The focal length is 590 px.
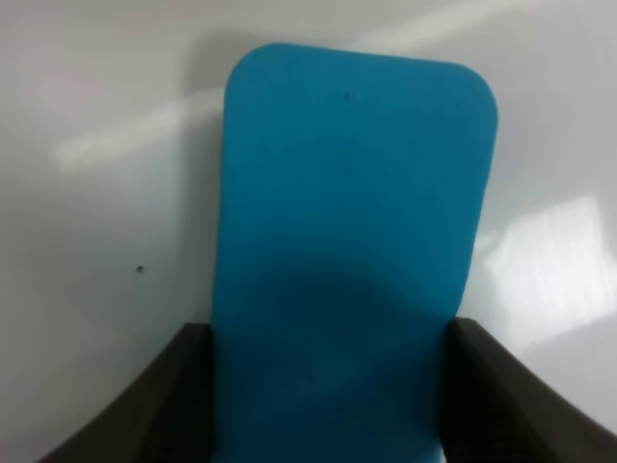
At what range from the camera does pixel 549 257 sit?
0.431ft

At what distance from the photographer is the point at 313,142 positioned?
0.102m

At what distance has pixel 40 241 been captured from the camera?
0.117 m

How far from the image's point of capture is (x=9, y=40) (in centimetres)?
11.2

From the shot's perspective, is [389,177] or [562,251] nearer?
[389,177]

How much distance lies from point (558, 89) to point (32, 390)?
0.411ft

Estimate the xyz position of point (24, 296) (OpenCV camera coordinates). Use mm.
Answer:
(-57, 13, 118)

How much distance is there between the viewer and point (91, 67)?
0.374 ft

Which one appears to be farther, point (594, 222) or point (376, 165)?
point (594, 222)

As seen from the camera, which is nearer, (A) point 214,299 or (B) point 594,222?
(A) point 214,299

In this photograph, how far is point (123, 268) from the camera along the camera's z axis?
4.70 inches

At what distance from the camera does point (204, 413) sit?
4.22 inches

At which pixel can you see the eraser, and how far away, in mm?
(352,242), 107 mm

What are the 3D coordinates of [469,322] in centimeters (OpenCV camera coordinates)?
(3.1, 1.8, 11.7)

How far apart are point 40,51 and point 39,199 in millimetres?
28

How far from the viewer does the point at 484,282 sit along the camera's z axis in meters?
0.131

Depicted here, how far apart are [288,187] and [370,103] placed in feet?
0.066

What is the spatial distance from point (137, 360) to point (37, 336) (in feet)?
0.066
